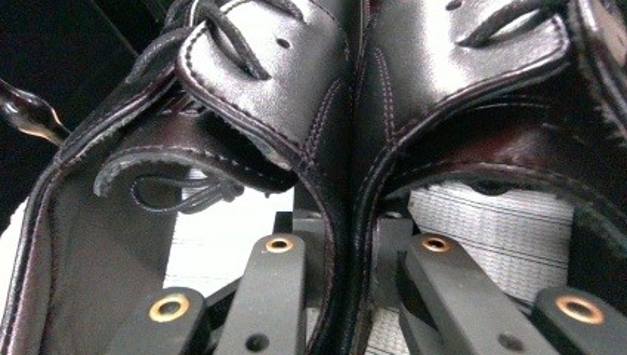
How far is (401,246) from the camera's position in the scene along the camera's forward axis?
3.06 inches

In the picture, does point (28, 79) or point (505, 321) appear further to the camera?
point (28, 79)

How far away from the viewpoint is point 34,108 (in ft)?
0.429

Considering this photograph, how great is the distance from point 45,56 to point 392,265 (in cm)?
135.0

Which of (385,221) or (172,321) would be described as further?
(385,221)

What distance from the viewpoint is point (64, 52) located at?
42.48 inches

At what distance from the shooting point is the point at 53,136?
0.141 metres

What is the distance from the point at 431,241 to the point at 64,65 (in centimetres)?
138.3

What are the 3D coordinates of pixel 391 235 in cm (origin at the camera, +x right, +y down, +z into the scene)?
(1.9, 1.4, 7.8)

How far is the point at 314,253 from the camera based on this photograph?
8.1 cm

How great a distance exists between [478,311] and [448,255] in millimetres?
17

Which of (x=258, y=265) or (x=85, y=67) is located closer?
(x=258, y=265)

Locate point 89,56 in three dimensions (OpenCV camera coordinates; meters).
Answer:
(-0.813, -0.438, 1.161)

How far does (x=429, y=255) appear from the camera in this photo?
0.228 ft

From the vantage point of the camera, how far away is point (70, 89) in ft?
3.590

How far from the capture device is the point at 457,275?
6.3 centimetres

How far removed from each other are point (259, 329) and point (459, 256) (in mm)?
45

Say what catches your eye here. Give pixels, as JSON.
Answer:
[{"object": "black shoes", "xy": [348, 111]}]
